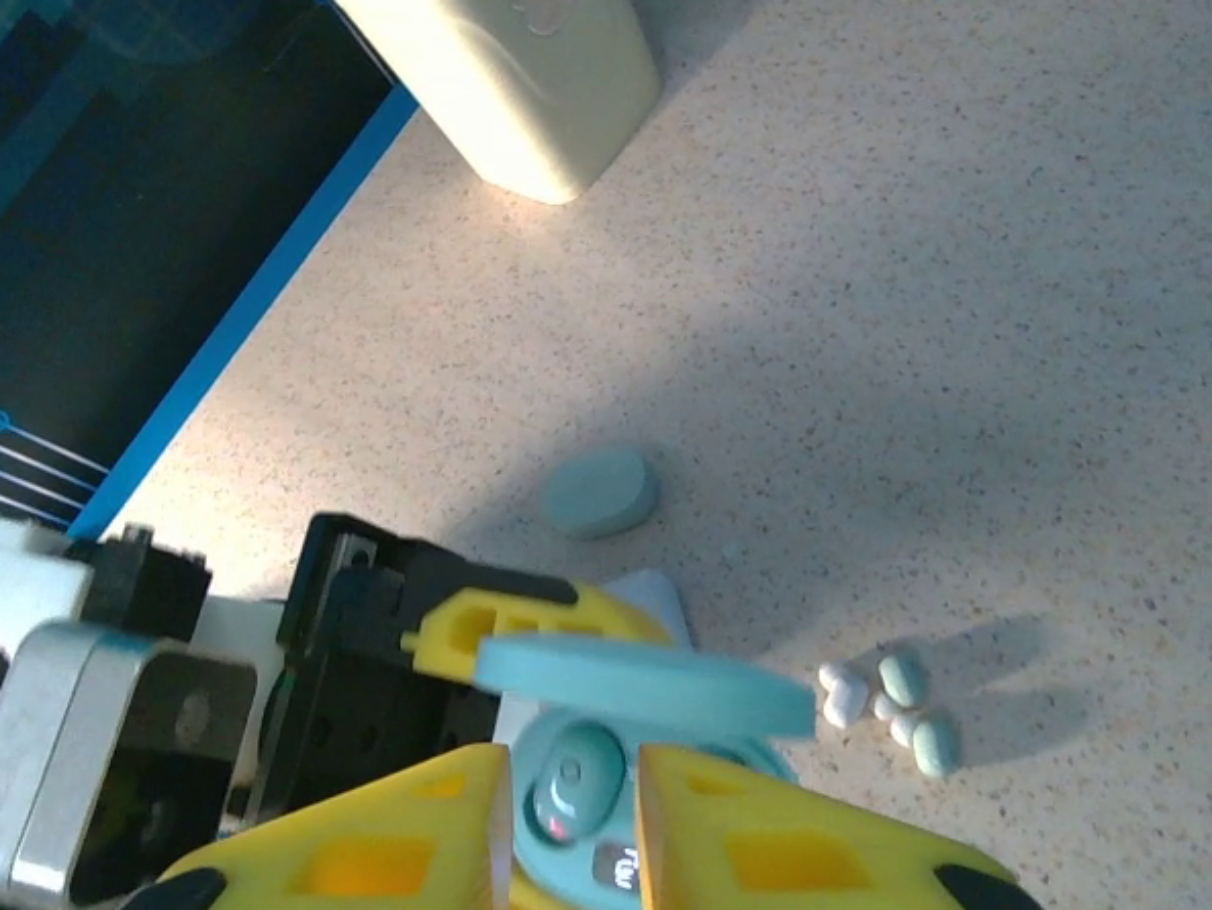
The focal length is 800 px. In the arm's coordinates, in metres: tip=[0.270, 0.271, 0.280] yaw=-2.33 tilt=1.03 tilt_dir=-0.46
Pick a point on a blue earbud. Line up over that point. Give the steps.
Blue earbud: pixel (583, 774)
Going straight down, the gripper lands at: (877, 877)
Offset right in the picture ≈ -0.024 m
Offset up in the picture ≈ 0.011 m
Picture right, in the arm's axes = (cos(yaw), sin(yaw)) = (cos(-2.33), sin(-2.33)) = (-0.688, -0.725)
Picture up, in the arm's axes = (-sin(yaw), cos(yaw)) = (0.725, -0.688)
Move = offset right × picture right + offset up × picture up = -0.024 × (-0.688, -0.725) + 0.011 × (0.725, -0.688) = (0.024, 0.010) m
Target = tip + move = (0.270, 0.271) + (0.024, 0.010) = (0.294, 0.281) m
Distance to move = √(0.024² + 0.010²) = 0.026 m
Lined up before the move (within 0.02 m)? 0.026 ≥ 0.02, so no
